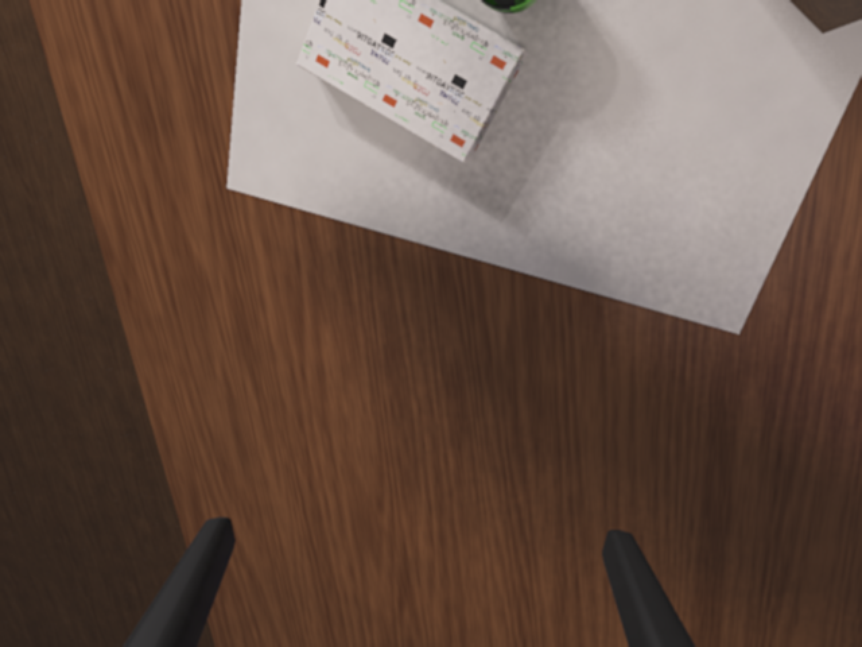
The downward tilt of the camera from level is 66 deg.
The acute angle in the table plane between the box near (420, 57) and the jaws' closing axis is 26 deg.
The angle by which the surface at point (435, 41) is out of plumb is 90 deg.
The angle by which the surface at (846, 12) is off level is 90 deg.
